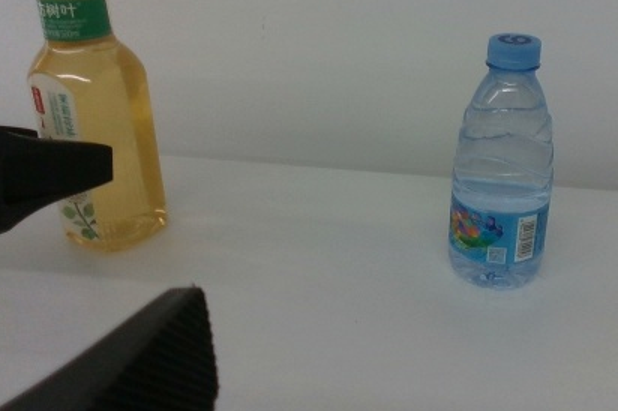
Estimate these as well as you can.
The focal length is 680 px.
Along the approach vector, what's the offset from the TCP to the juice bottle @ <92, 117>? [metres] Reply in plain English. Counting only the direction the gripper points, the juice bottle @ <92, 117> is ahead of the jaw tips by 0.323 m.
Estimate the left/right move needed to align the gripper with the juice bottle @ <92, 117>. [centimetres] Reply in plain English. Centering the tool tip on the juice bottle @ <92, 117> calls for a sideways translation of 21.5 cm to the left.
